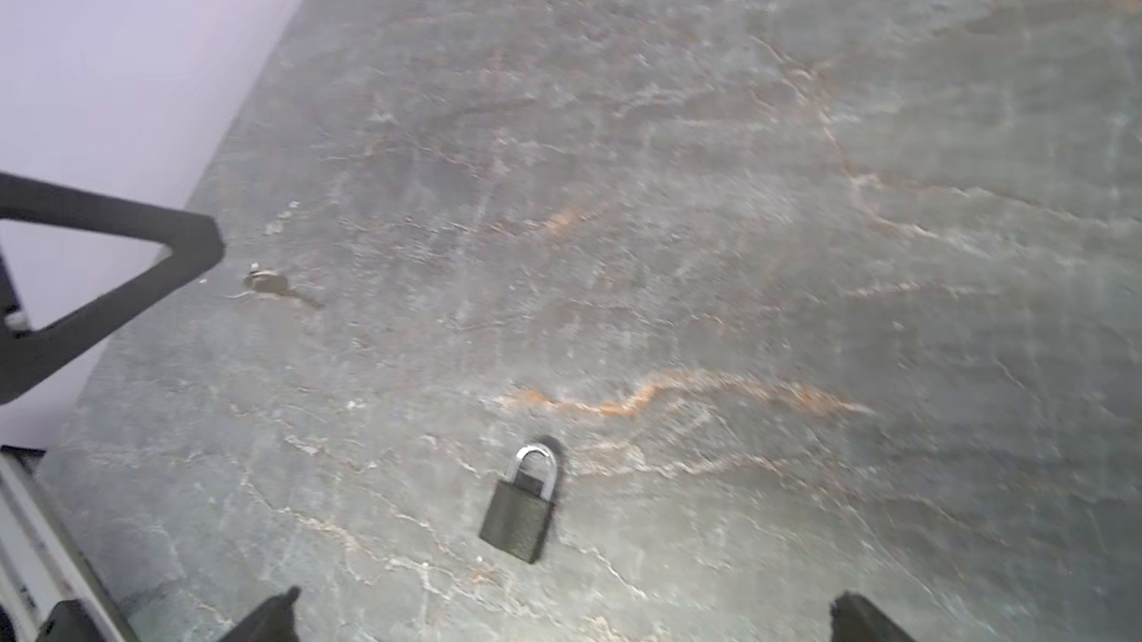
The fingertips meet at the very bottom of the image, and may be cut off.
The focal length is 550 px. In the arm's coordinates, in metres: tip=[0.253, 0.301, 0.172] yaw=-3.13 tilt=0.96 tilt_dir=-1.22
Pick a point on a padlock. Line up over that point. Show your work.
Padlock: at (514, 527)
Spot straight below the gripper: (726, 595)
Gap right in the image ≈ -0.095 m
Gap up in the image ≈ 0.028 m
Image right, in the arm's axes = (cos(yaw), sin(yaw)) = (cos(-3.13), sin(-3.13)) = (-1.000, -0.012)
Image up, in the arm's axes = (-sin(yaw), cos(yaw)) = (0.012, -1.000)
Move = gap right * image right + gap up * image up = -0.095 * (-1.000, -0.012) + 0.028 * (0.012, -1.000) = (0.095, -0.027) m
New position = tip + move = (0.253, 0.301) + (0.095, -0.027) = (0.348, 0.274) m
Length of the move = sqrt(0.095^2 + (-0.027)^2) = 0.099 m
Lined up already (within 0.02 m)? 0.099 >= 0.02, so no
